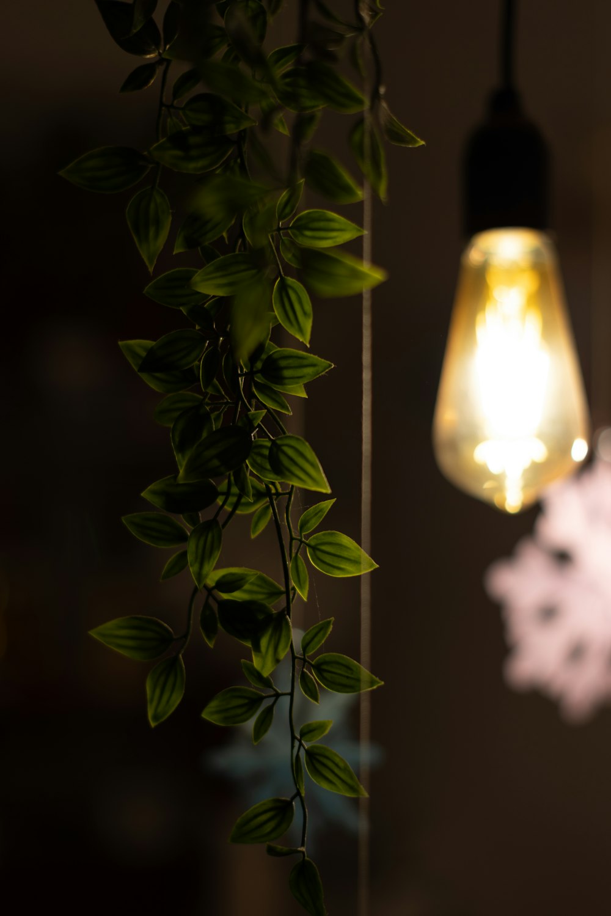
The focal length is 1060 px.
[request] Is the separation between the plant stem at x=293, y=664 and the camera under 70 cm? Format: JSON
[reply] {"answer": true}
[request] If I'm looking through this camera, how far away is the green leaf at x=107, y=170 in centimeters? Format: JSON
[reply] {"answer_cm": 45.5}
[request] distance camera the point at x=356, y=404
I need it in centimeters. Format: JSON
[reply] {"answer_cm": 56.7}
[request] The green leaf at x=107, y=170 to the plant stem at x=293, y=664, how far in centimeters? Format: JSON
[reply] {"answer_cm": 23.2}
[request] Estimate the extra distance from the camera to the point at x=43, y=23 compared with the point at x=109, y=179. I need it in centimeters. Format: JSON
[reply] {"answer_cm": 15.7}
[request] Camera distance of the point at x=3, y=447 in centimeters? Format: JSON
[reply] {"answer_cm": 61.9}
